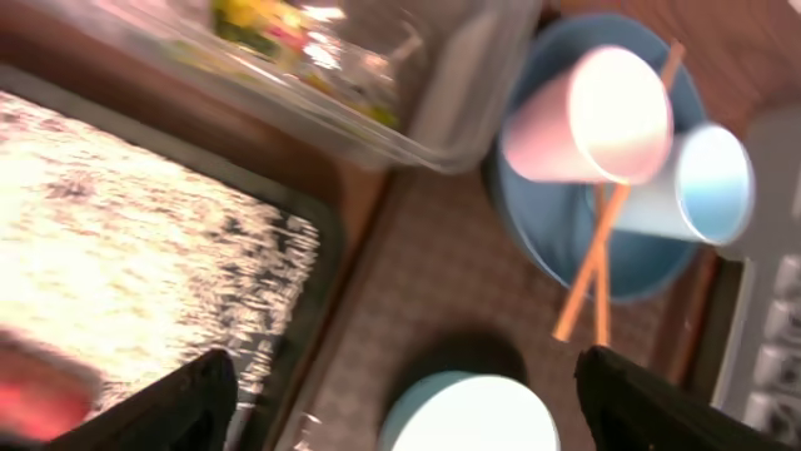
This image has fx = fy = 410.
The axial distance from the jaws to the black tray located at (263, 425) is 9 cm.
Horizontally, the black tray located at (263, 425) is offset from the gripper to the left.
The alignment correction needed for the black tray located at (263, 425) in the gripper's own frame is 8 cm to the left and 14 cm down.
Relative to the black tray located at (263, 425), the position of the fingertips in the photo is higher.
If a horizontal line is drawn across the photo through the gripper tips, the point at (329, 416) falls below it.
